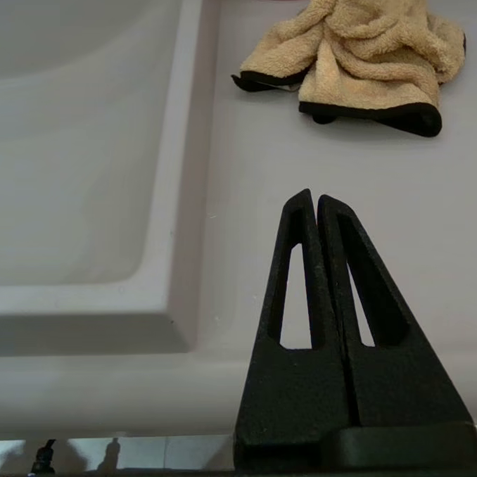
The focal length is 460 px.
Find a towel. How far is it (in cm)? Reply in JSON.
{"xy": [359, 47], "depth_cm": 32.3}
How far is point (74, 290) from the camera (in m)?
0.221
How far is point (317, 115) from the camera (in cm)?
35.1
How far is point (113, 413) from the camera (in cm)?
24.9
